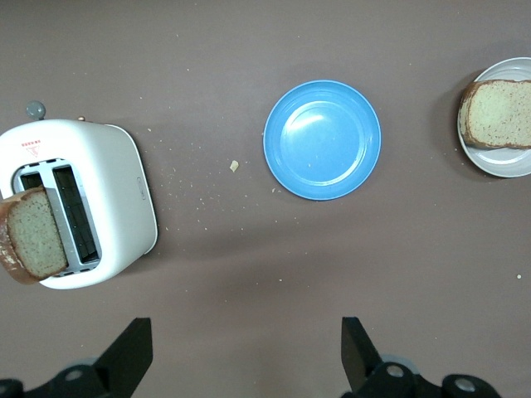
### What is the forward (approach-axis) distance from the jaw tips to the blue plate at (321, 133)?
40.2 cm

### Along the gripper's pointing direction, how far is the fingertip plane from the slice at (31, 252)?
20.1 cm

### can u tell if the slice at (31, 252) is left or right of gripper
left

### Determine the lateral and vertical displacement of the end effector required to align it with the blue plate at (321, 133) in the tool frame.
10.1 cm to the right and 14.7 cm up

